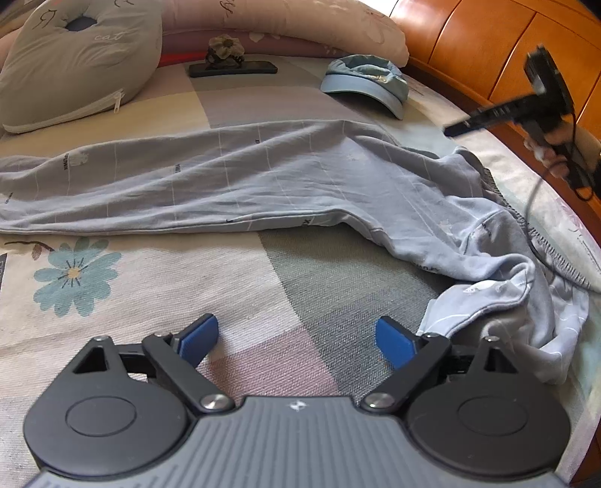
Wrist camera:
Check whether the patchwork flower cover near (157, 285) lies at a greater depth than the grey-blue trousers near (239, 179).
no
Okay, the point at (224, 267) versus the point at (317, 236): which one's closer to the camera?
the point at (224, 267)
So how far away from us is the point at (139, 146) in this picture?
approx. 215 millimetres
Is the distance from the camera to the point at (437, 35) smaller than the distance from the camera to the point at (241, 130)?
no
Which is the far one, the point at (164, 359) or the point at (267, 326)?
the point at (267, 326)
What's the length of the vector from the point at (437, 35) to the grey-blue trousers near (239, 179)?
approx. 920 millimetres
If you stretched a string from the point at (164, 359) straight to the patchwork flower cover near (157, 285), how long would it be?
approx. 88 millimetres
